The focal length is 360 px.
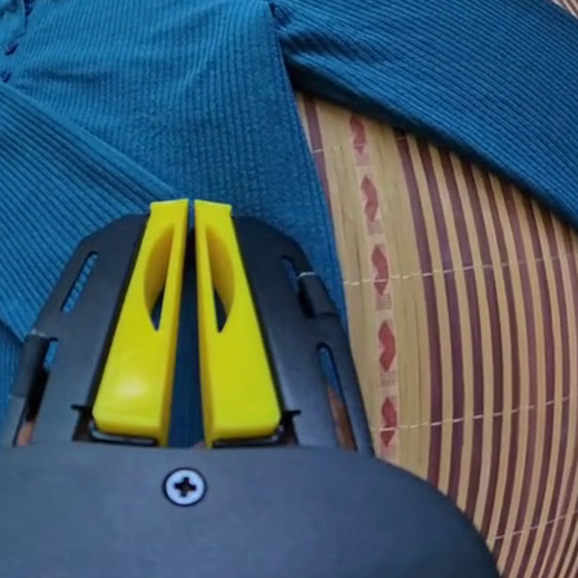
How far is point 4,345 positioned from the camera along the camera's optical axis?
0.22 metres

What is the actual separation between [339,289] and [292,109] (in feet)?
0.35

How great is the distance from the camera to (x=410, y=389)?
0.666 ft

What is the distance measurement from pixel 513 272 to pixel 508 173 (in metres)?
0.06

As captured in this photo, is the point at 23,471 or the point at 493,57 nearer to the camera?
the point at 23,471

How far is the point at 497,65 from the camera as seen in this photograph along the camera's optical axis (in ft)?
0.68

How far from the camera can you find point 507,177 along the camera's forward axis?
0.20 metres

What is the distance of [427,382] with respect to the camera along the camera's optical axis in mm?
202

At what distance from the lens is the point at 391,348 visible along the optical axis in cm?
20.6

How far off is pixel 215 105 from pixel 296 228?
0.318 ft

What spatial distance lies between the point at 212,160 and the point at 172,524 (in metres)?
0.20

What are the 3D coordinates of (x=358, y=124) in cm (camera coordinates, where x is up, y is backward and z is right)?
(10.1, -21.8, 4.9)

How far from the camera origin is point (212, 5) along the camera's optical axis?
224mm

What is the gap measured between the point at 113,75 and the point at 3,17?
226 mm

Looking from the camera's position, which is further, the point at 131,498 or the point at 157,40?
the point at 157,40

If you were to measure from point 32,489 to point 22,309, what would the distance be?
233mm

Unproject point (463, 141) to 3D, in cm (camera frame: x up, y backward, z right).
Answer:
(8.0, -19.8, 10.8)

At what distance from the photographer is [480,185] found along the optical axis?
0.682 feet

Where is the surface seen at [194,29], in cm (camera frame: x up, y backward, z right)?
(19.9, -22.6, -6.4)

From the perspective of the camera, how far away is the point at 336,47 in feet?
0.68
